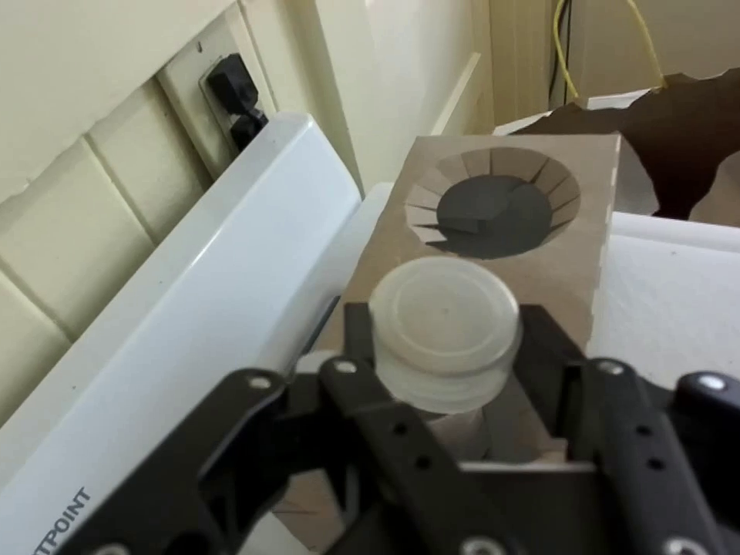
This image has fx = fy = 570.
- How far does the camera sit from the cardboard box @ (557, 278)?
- around 0.244 m
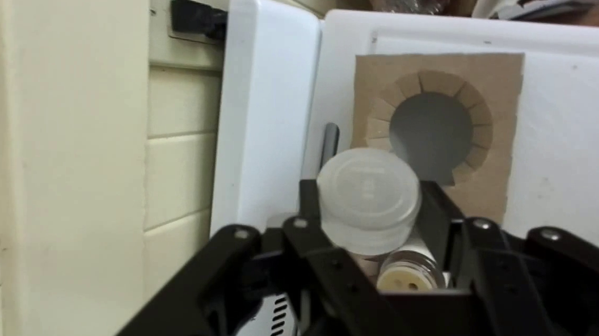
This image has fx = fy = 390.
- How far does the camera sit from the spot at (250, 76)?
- around 0.345 m
